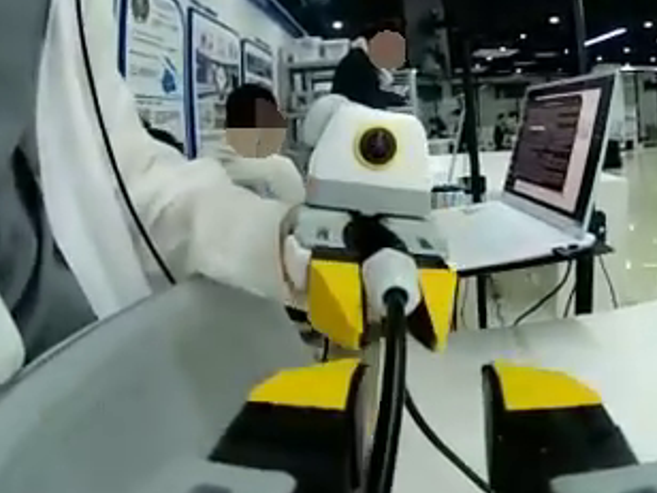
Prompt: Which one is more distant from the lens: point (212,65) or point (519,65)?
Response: Point (519,65)

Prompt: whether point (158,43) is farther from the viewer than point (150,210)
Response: Yes

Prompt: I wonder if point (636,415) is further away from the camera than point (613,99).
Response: No

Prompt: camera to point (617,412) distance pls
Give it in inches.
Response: 15.9 in

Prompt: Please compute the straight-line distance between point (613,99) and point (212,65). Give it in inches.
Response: 109.6 in

